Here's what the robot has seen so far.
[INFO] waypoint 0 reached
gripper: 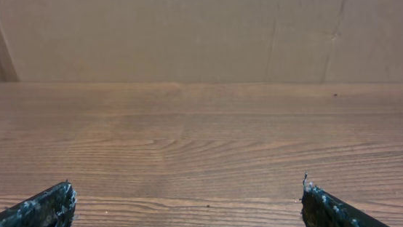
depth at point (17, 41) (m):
0.58
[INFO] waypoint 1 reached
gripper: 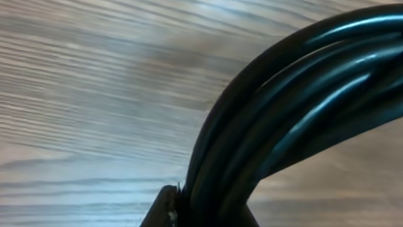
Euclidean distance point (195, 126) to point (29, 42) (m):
0.13
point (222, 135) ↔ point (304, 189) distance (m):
0.22
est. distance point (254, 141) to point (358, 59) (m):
0.03
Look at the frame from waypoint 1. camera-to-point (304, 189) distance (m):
0.28
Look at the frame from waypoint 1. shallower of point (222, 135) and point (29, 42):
point (222, 135)
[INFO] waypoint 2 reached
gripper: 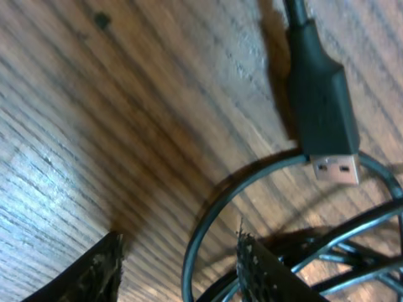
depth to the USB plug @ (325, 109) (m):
0.08
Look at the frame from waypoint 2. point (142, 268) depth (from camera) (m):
0.10
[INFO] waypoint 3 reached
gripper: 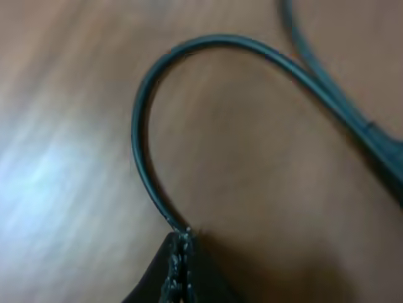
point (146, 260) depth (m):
0.10
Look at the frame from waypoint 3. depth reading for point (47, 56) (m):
0.11
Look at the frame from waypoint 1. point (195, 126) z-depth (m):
0.25
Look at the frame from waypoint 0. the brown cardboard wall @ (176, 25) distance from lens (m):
0.56
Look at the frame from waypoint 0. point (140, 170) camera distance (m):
0.34
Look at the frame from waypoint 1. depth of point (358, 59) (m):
0.07
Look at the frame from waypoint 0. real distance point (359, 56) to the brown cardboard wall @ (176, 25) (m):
0.46
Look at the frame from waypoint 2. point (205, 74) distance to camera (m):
0.07
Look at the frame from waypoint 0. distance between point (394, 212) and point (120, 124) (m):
0.43
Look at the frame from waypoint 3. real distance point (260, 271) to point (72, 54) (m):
0.12
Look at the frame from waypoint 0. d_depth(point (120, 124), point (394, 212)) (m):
0.16
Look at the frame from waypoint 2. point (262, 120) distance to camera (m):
0.08
